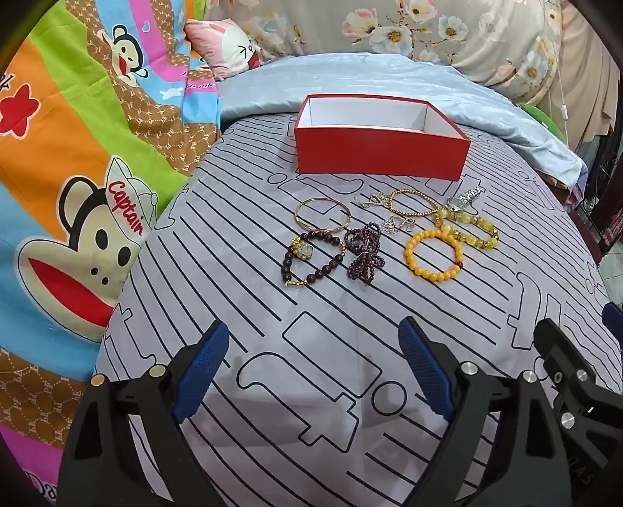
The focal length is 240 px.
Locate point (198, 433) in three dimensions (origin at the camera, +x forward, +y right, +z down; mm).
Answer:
(125, -83, 133)

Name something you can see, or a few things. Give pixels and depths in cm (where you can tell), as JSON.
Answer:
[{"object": "silver chains", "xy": [393, 224]}, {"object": "open red box", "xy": [379, 155], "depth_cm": 27.4}, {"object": "bed", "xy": [311, 390], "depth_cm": 14.9}]

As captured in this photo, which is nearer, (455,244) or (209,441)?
(209,441)

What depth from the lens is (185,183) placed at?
1.071 feet

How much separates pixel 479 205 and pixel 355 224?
0.179m

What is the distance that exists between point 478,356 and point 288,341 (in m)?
0.156

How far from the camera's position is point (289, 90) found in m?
0.490

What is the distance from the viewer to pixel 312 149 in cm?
27.7

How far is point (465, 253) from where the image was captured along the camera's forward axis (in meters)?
0.213

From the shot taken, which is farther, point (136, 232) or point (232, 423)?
point (136, 232)

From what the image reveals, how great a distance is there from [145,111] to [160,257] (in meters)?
0.341

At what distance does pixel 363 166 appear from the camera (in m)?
0.290

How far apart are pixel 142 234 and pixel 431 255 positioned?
356 millimetres

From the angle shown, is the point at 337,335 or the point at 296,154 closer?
the point at 337,335

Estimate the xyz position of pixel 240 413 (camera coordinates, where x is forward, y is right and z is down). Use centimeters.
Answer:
(13.8, -5.1, 11.4)

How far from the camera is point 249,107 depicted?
45.2cm

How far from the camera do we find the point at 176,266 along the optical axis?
22.3 centimetres

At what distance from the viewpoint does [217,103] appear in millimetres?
460
